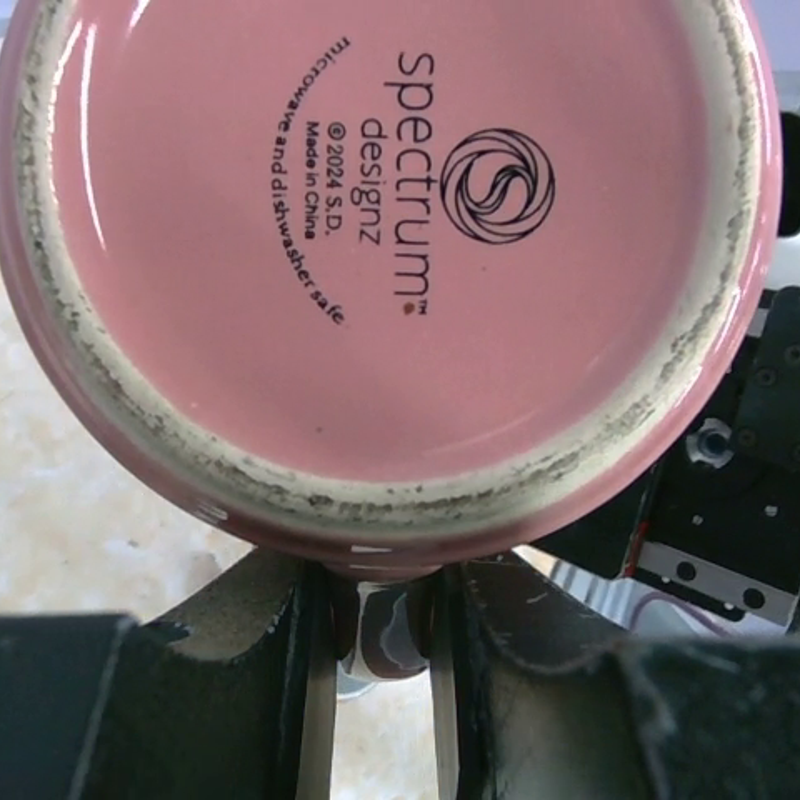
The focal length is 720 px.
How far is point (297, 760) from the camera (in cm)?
8.5
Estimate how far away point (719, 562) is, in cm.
21.5
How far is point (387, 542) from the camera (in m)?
0.069
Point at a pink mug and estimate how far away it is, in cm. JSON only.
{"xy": [384, 224], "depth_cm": 6.6}
